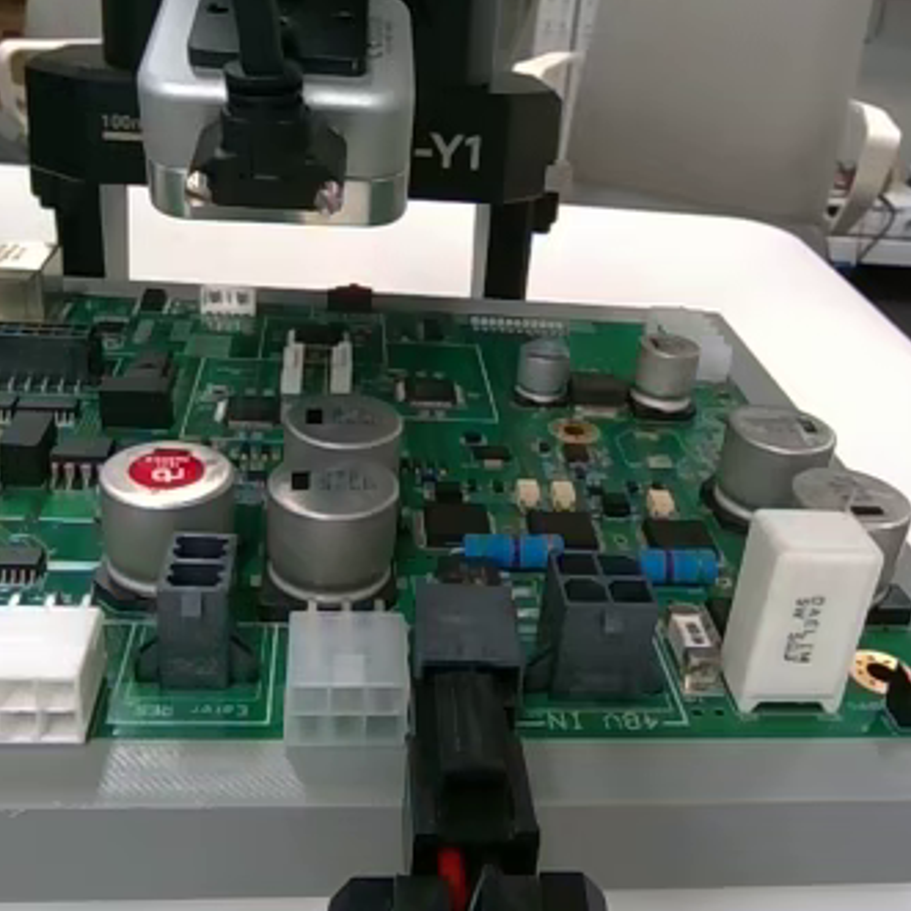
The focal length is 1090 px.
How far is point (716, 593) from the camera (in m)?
0.16
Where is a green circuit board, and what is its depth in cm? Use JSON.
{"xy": [477, 359], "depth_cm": 22.7}
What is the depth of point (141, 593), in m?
0.14
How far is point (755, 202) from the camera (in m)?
1.71
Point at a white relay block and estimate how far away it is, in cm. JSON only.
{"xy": [799, 609], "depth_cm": 12.8}
